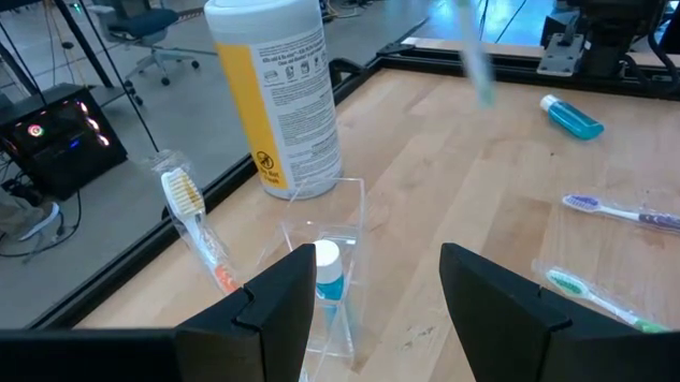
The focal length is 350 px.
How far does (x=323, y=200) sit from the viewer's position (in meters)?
0.414

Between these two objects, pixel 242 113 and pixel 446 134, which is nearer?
pixel 242 113

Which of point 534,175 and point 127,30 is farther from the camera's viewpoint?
point 127,30

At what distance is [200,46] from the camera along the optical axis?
3.753m

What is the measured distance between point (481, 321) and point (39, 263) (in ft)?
7.081

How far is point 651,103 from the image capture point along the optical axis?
0.481m

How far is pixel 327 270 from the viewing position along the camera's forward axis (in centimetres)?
21.1

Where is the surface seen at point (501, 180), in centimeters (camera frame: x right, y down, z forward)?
(18.6, -1.2, 39.9)

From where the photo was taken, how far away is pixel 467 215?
36.6cm

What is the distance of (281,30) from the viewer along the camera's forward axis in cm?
30.1

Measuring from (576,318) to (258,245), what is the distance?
33.9cm

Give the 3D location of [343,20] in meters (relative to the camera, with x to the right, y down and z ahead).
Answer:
(0.037, -1.952, 3.993)

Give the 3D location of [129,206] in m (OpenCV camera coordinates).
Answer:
(-1.142, 0.085, 1.887)

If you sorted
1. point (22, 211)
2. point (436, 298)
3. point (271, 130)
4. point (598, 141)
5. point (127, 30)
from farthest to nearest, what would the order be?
point (127, 30) → point (22, 211) → point (598, 141) → point (271, 130) → point (436, 298)

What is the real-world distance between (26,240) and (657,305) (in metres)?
2.399

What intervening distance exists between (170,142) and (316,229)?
7.665 feet

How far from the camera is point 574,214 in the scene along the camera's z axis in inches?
13.68

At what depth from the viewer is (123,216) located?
1828mm

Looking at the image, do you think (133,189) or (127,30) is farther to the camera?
(127,30)

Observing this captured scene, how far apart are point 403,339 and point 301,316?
21.4 centimetres

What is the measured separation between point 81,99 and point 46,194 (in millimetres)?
594

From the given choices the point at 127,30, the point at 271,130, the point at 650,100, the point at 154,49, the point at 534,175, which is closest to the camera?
the point at 271,130

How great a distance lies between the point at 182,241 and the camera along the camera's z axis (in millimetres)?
388
